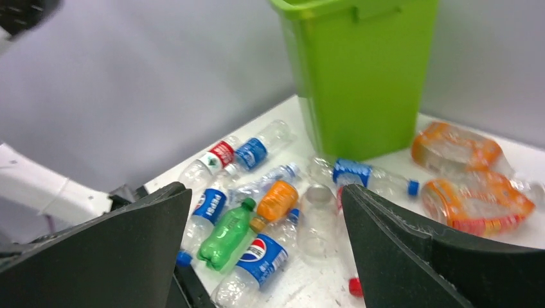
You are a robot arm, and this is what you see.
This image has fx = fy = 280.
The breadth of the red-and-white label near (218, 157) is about 8.5cm.
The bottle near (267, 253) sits 48.6cm from the camera.
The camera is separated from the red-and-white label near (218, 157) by 73.5cm.
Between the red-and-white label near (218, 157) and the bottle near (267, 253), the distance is 32.6cm.
